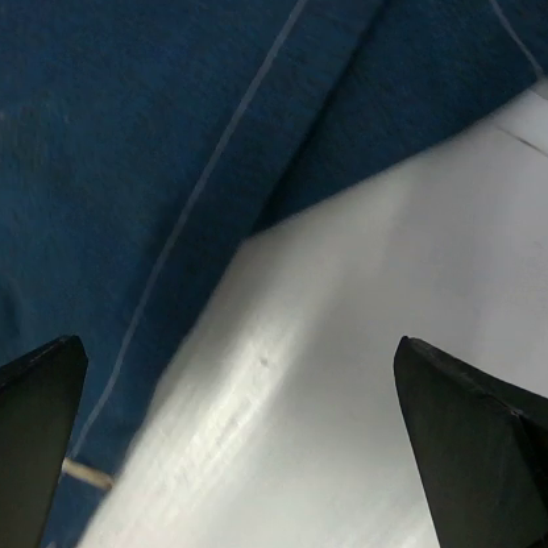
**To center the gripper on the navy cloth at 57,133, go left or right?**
For the navy cloth at 57,133, it's left.

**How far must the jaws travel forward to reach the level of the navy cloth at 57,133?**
Around 8.3 cm to go.

